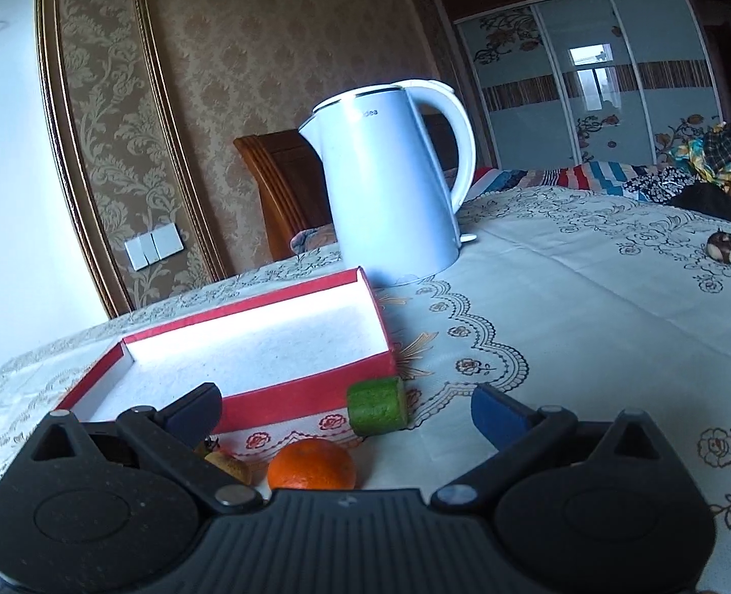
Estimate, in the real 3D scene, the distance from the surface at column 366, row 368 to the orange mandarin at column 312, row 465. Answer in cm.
8.4

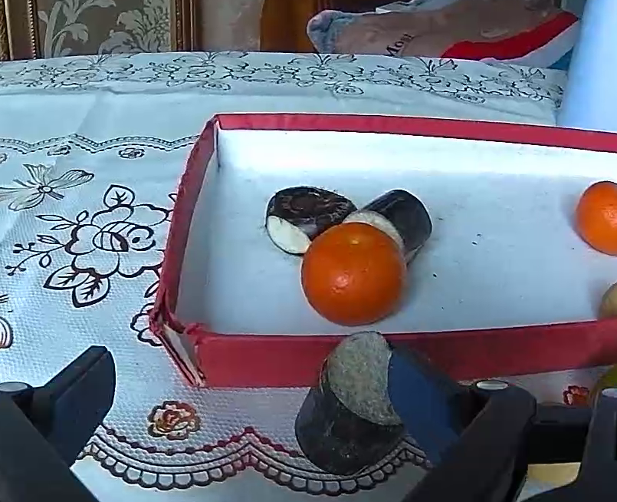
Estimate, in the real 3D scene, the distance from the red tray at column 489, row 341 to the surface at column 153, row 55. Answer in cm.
51.1

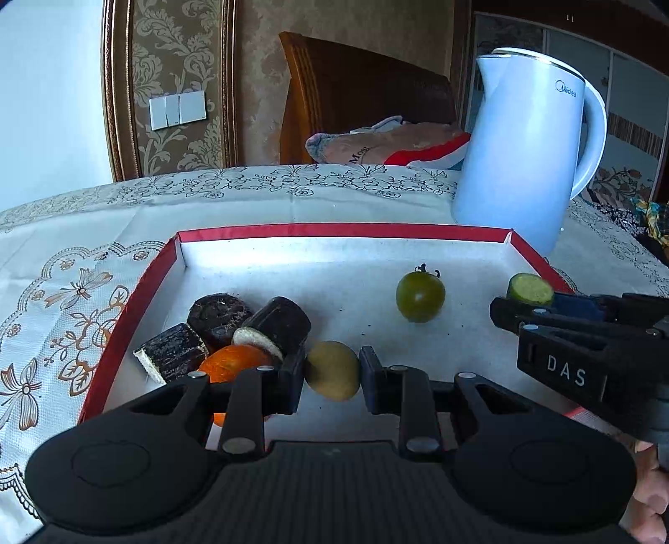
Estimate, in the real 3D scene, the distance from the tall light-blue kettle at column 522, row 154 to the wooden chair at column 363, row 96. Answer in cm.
117.9

